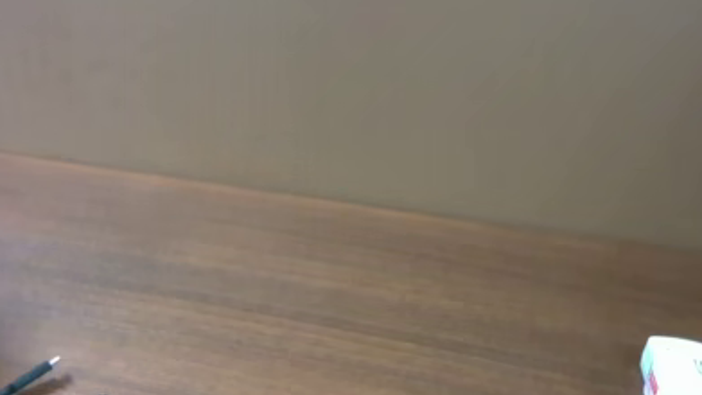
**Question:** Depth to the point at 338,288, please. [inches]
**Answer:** The camera is 19.0 inches from the point at 338,288.

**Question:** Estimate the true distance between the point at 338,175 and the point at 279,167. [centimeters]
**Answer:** I'd say 6.8 centimeters.

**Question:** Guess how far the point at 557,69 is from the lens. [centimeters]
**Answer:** Roughly 54.7 centimeters.

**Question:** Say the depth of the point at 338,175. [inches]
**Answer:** It's roughly 25.4 inches from the lens.

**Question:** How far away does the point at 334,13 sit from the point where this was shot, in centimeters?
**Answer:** Close to 58.2 centimeters.

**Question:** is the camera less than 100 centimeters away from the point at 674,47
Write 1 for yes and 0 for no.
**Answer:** 1

